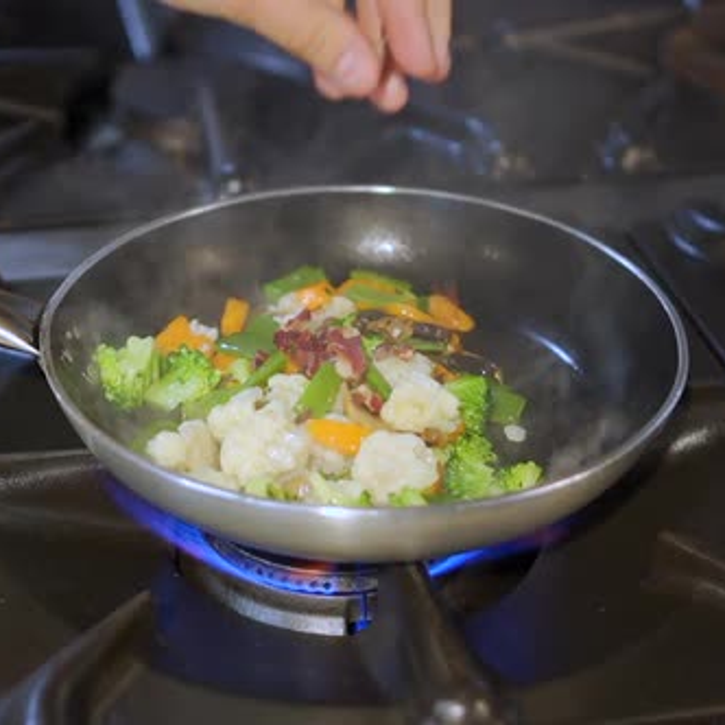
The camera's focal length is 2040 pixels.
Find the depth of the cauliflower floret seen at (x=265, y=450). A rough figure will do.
89 centimeters.

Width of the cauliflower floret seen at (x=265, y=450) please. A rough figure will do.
4 centimeters.

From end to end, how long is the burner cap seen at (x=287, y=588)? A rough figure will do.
8 centimeters.

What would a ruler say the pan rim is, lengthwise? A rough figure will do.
27 centimeters.

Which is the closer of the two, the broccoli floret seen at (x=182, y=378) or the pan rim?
The pan rim.

